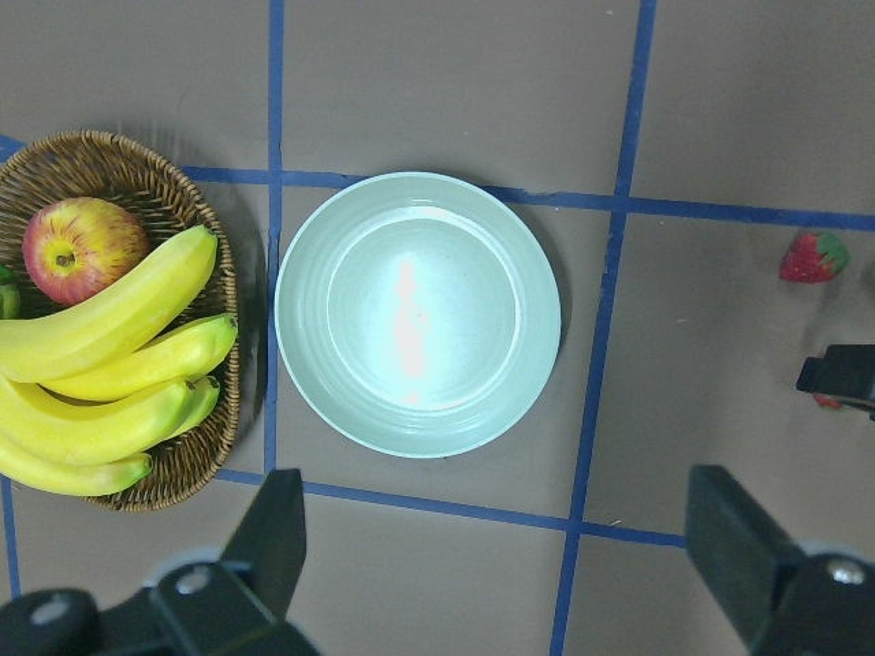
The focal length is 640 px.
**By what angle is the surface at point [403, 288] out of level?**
around 1 deg

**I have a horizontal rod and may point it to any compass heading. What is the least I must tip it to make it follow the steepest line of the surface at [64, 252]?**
around 2 deg

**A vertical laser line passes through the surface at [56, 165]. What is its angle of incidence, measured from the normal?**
around 38 deg

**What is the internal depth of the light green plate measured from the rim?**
around 18 mm

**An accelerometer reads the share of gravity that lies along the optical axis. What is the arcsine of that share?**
around 74 deg

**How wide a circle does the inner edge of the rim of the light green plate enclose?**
around 185 mm

